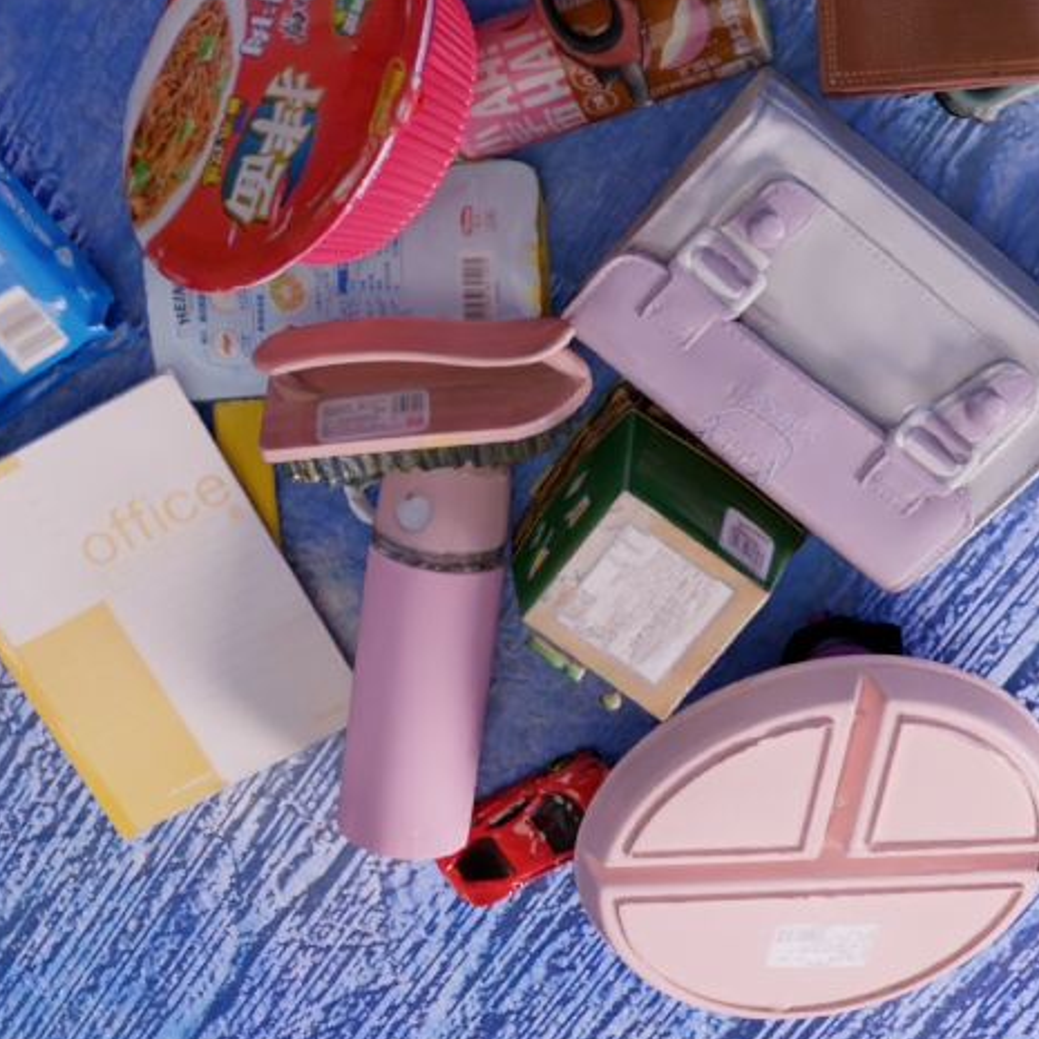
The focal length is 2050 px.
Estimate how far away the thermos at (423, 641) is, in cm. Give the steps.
Edge pixels: (448, 467), (400, 859)
True size parallel to the image plane ≈ 18.8 cm
Size in pixels = √((448 - 400)² + (859 - 467)²) = 395 px
Depth = focal length · true size / size in pixels = 2050 · 18.8 / 395 = 97.6 cm
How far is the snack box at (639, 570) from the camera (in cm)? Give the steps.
Edge pixels: (716, 459), (554, 666)
True size parallel to the image plane ≈ 11.8 cm
Size in pixels = √((716 - 554)² + (666 - 459)²) = 263 px
Depth = focal length · true size / size in pixels = 2050 · 11.8 / 263 = 92.0 cm
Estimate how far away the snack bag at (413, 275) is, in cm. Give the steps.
Edge pixels: (150, 339), (546, 225)
True size parallel to the image plane ≈ 18.9 cm
Size in pixels = √((546 - 150)² + (339 - 225)²) = 412 px
Depth = focal length · true size / size in pixels = 2050 · 18.9 / 412 = 94.0 cm
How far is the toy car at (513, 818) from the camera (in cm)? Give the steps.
Edge pixels: (437, 863), (609, 767)
True size parallel to the image plane ≈ 9.7 cm
Size in pixels = √((609 - 437)² + (863 - 767)²) = 197 px
Depth = focal length · true size / size in pixels = 2050 · 9.7 / 197 = 100.9 cm
